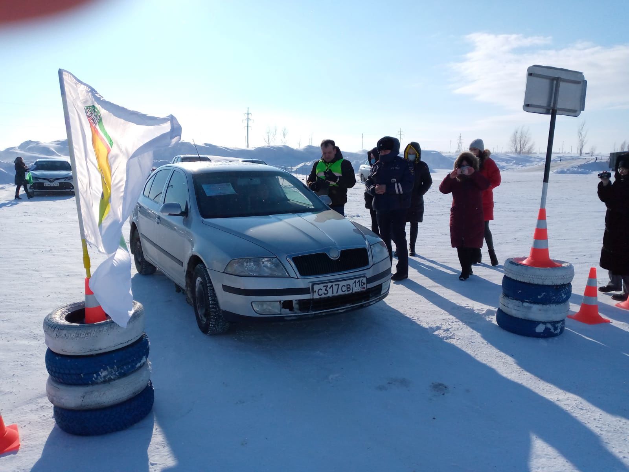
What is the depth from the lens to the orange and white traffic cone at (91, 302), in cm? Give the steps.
Edges: (89, 277), (90, 323)
Physical size across the line of sight ≈ 28.8 cm
Apparent size = sqrt((90 - 89)^2 + (323 - 277)^2) = 46 px
Focal length ≈ 430 px
Depth = focal length * physical size / apparent size = 430 * 28.8 / 46 = 269.2 cm
